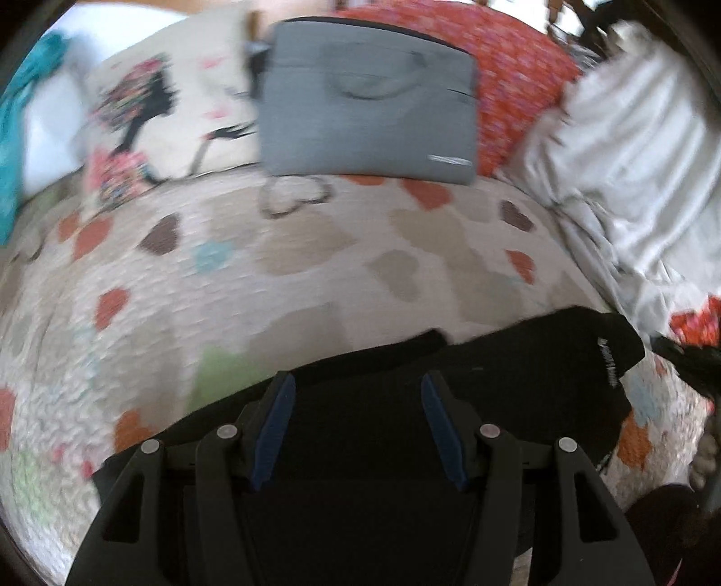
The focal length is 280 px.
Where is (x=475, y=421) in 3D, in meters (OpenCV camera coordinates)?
(0.037, 0.038, 0.078)

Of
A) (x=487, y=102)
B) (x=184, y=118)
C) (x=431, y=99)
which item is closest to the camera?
(x=184, y=118)

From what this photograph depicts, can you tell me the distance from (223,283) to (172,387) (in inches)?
4.78

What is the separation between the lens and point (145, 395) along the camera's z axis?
18.4cm

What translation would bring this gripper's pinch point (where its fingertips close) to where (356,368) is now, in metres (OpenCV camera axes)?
(-0.001, 0.014, 0.073)

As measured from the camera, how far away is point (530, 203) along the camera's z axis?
18.27 inches

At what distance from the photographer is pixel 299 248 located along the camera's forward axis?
0.990ft

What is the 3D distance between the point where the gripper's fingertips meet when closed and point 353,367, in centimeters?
7.5

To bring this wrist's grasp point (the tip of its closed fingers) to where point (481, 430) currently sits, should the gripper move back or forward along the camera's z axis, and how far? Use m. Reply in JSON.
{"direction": "back", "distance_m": 0.058}

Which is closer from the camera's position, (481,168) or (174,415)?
(174,415)

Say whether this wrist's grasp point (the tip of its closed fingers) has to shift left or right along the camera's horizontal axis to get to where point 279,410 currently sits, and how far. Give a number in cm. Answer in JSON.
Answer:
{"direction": "left", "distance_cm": 2.9}

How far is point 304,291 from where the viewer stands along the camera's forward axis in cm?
26.6

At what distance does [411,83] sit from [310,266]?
35.8 centimetres

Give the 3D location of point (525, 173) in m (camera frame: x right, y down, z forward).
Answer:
(0.358, -0.281, 0.470)

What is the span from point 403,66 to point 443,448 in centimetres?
50.3

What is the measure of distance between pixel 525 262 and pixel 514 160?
1.072ft

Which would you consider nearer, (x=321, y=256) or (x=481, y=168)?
(x=321, y=256)

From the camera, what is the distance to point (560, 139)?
0.374m

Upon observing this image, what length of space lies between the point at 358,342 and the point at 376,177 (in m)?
0.296

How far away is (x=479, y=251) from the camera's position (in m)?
0.346

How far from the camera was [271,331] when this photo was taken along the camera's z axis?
238mm

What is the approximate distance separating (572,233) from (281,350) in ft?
1.724

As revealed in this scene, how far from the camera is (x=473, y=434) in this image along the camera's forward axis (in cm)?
7.2

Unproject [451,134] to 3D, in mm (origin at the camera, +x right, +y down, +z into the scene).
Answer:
(163, -298, 402)

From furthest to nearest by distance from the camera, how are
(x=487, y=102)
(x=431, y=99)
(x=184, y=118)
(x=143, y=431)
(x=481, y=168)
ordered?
(x=481, y=168), (x=487, y=102), (x=431, y=99), (x=184, y=118), (x=143, y=431)

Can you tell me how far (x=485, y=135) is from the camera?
48.9cm

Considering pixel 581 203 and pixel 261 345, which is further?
pixel 581 203
